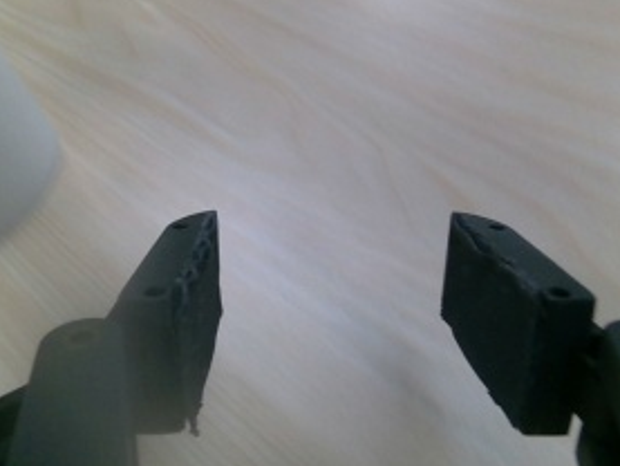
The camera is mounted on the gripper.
Input: The spot at pixel (267,442) farther than the spot at pixel (592,350) by, in m?
Output: I'd say 0.057 m.
Input: How much distance separates the camera from the spot at pixel (260,238), in m?
Output: 0.162 m or so.
Input: Please give distance of the spot at pixel (614,449) from the spot at pixel (278,169). Give it in m.
Output: My estimate is 0.131 m.
Input: Give me the depth of the spot at pixel (260,222). Give it in m.
Output: That's 0.165 m.
